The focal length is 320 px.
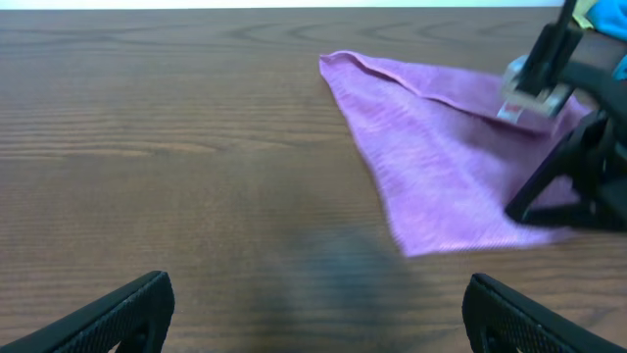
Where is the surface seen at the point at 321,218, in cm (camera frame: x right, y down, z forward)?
(0.5, 3.4, 26.4)

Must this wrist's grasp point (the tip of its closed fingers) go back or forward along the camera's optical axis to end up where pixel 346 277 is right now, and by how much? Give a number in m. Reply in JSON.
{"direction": "forward", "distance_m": 0.135}

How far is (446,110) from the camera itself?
1.196ft

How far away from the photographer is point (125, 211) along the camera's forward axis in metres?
0.260

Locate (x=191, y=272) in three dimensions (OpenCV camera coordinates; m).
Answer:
(-0.090, 0.068, 0.228)

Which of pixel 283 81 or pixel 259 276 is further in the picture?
pixel 283 81

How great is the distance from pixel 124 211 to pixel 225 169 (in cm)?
8.9

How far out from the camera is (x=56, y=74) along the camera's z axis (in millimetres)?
388

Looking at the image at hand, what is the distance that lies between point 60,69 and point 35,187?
0.680ft

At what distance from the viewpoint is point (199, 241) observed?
0.803 feet

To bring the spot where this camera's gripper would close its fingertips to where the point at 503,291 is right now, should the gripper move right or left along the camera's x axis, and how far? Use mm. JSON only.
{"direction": "right", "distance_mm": 48}

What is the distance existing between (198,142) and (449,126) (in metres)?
0.264

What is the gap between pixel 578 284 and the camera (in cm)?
23.3

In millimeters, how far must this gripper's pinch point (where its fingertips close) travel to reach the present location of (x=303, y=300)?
133

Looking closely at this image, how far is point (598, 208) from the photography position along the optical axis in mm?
195

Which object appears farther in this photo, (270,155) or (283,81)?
(283,81)

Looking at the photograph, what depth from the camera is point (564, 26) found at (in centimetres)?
18.4

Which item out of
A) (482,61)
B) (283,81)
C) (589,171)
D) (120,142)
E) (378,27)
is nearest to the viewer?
(589,171)

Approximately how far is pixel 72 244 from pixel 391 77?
36.7cm

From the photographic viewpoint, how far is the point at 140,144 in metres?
0.312

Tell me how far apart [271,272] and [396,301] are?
0.295ft

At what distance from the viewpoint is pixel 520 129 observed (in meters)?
0.347

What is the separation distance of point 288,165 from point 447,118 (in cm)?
18.9

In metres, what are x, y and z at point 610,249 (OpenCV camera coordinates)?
(0.237, 0.058, 0.253)

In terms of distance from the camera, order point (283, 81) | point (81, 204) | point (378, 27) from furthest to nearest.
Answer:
1. point (378, 27)
2. point (283, 81)
3. point (81, 204)

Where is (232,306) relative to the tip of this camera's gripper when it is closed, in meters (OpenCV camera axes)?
(-0.055, 0.053, 0.118)

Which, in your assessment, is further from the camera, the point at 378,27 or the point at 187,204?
the point at 378,27
